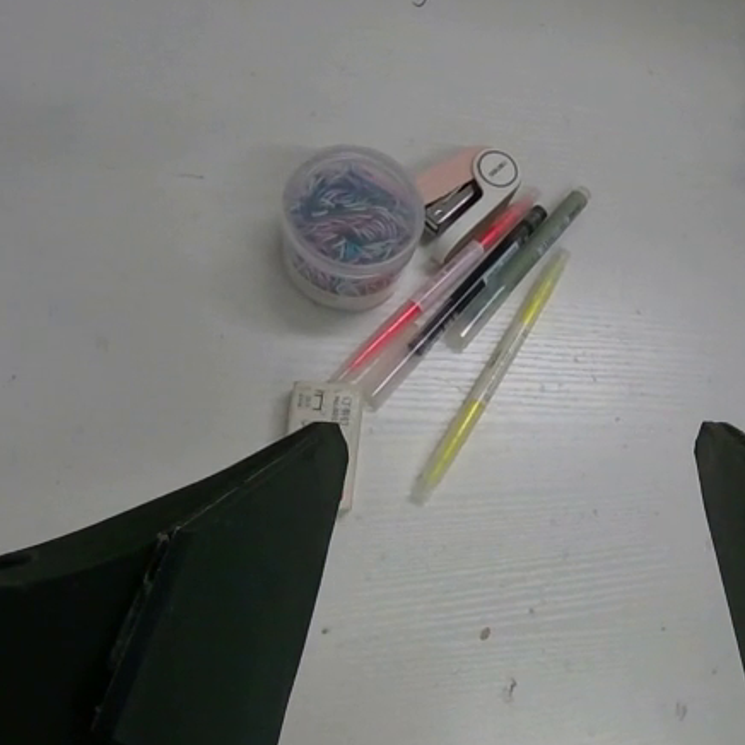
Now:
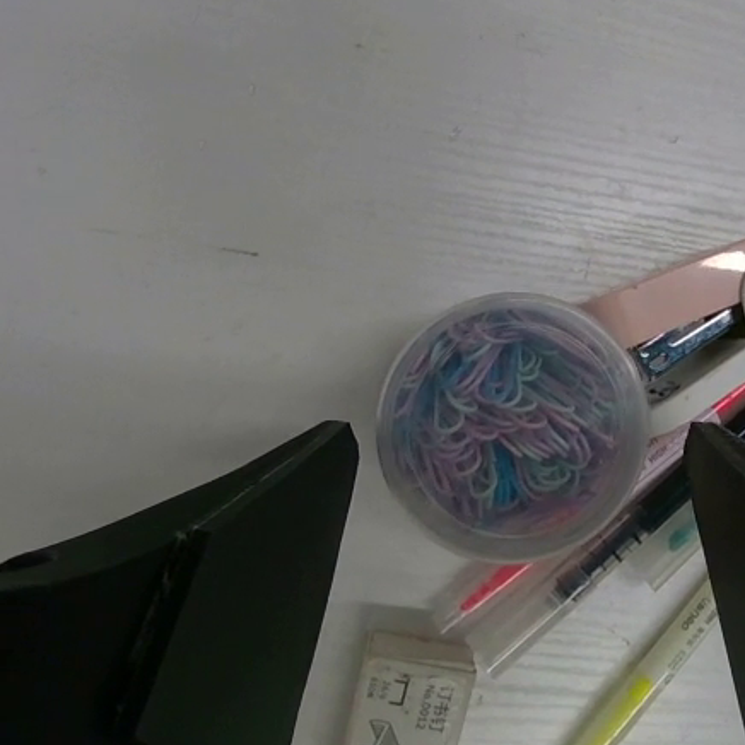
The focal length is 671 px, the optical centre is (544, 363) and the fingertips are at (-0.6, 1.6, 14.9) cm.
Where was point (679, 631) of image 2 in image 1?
[489, 369]
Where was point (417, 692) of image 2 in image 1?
[329, 401]
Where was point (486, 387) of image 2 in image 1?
[339, 197]
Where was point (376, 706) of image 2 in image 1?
[304, 412]
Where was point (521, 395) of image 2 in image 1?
[358, 202]
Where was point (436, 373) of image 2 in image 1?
[312, 192]
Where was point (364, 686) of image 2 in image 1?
[295, 399]
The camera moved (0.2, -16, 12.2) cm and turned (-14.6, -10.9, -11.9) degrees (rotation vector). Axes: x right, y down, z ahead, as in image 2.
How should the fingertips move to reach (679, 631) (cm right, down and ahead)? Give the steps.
Match in image 1: (489, 369)
Lens distortion: small
Without the rotation = (489, 369) rotated by (14.6, 10.9, 11.9) degrees = (635, 197)
Shift in y = 197 - 631 = -434 px
Pixels from centre = 197 - 363 = -166 px
Depth = (focal length * move down - pixels from centre * move ahead) / shift = (671 * (-16) - (-166) * 12.2) / (-434) = (-10736 - (-2025.2)) / (-434) = -8710.8 / (-434) = 20.1 cm
Right of the camera = (x - centre x) * depth / focal length = (679 - 544) * 20.1 / 671 = 4.0 cm
Down from the camera = (y - centre y) * depth / focal length = (631 - 363) * 20.1 / 671 = 8.0 cm
Offset = (right, down, depth) - fingertips = (4.0, 8.0, 20.1) - (-0.6, 1.6, 14.9) = (4.6, 6.4, 5.2) cm
Between the fingers? no
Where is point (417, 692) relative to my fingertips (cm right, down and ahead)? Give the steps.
Match in image 1: (329, 401)
Lens distortion: small
Without the rotation = (329, 401) rotated by (14.6, 10.9, 11.9) degrees = (474, 199)
Shift in y = 199 - 692 = -493 px
Pixels from centre = 199 - 363 = -164 px
Depth = (focal length * move down - pixels from centre * move ahead) / shift = (671 * (-16) - (-164) * 12.2) / (-493) = (-10736 - (-2000.8)) / (-493) = -8735.2 / (-493) = 17.7 cm
Right of the camera = (x - centre x) * depth / focal length = (417 - 544) * 17.7 / 671 = -3.4 cm
Down from the camera = (y - centre y) * depth / focal length = (692 - 363) * 17.7 / 671 = 8.7 cm
Offset = (right, down, depth) - fingertips = (-3.4, 8.7, 17.7) - (-0.6, 1.6, 14.9) = (-2.8, 7.1, 2.8) cm
Between the fingers? no
